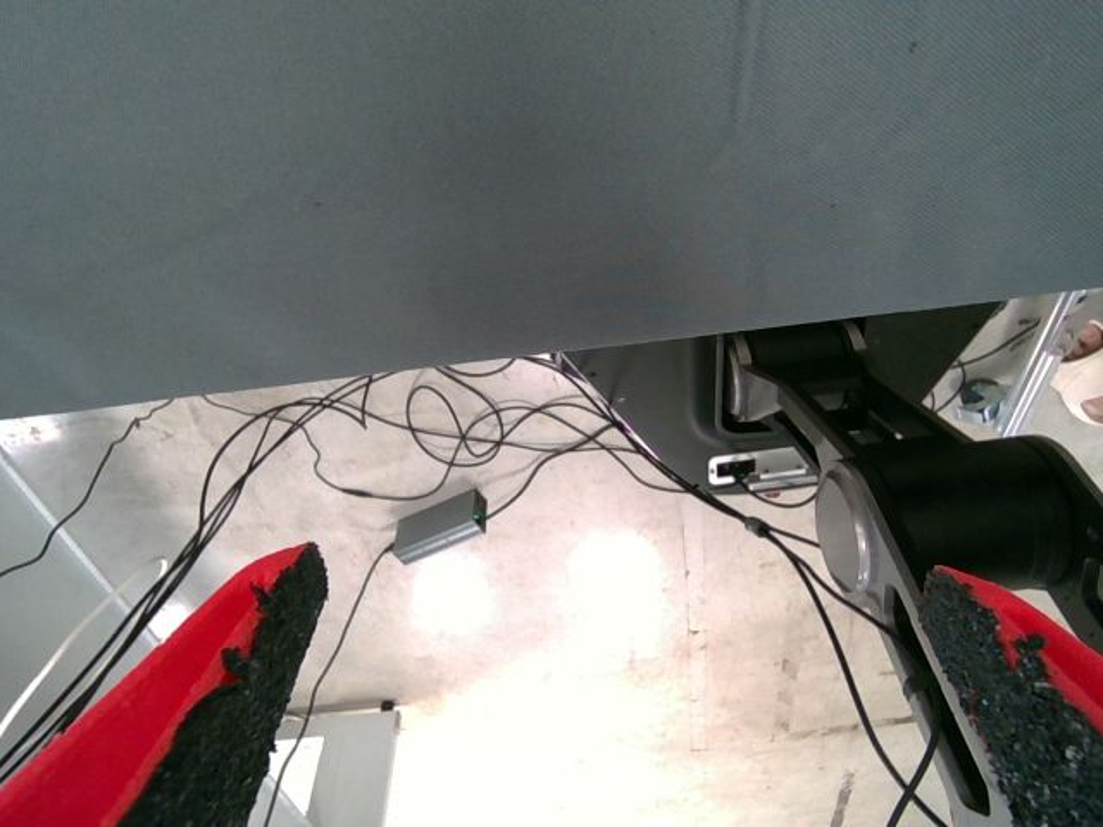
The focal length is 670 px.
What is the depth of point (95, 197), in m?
0.191
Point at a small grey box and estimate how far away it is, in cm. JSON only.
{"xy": [454, 521], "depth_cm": 140.4}
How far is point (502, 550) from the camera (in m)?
1.562
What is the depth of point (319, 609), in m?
0.094
